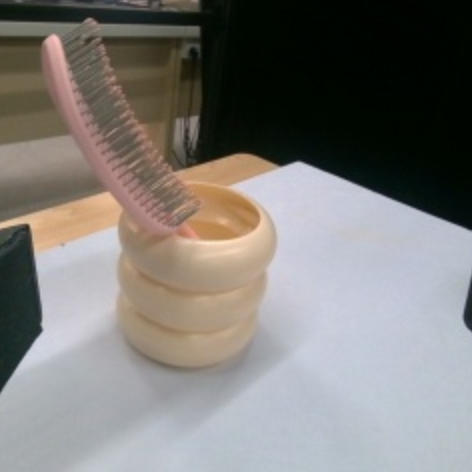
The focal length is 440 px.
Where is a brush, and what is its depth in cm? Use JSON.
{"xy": [117, 133], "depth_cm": 19.9}
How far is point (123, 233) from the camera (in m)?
0.267
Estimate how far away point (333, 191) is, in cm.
57.7
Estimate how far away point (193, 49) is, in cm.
181.2
